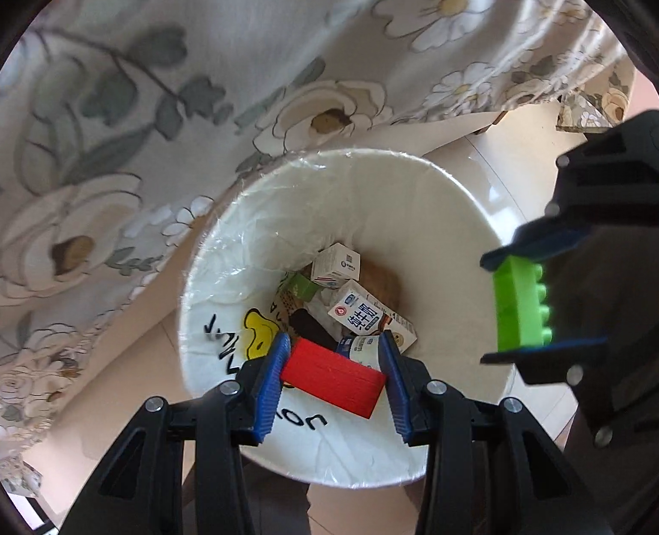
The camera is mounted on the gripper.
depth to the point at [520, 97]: 17.6cm
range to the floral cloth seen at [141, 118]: 4.7cm
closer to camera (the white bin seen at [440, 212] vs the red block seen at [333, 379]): the red block
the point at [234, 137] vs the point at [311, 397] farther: the point at [311, 397]
